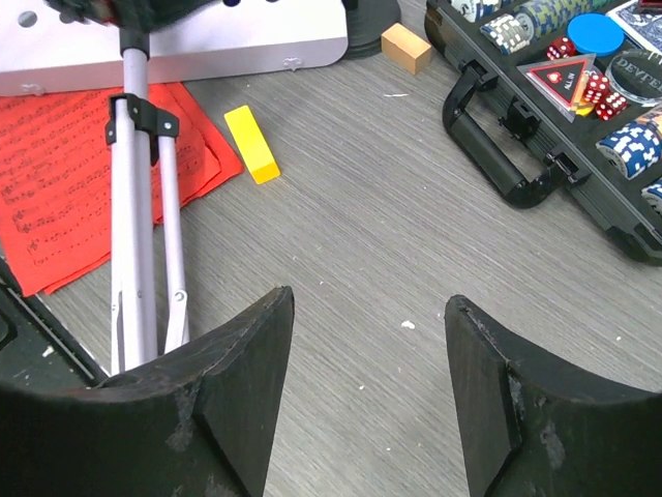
Suppose the yellow block at [246, 134] stays put and the small tan block at [408, 49] gets nudged toward it. Seen from the camera, does the small tan block at [408, 49] slide right or left?
A) left
B) right
Answer: A)
From the camera's view, if the gripper moved a little rightward, would the space between it and the yellow block at [246, 134] get smaller or larger?
A) smaller
B) larger
Answer: B)
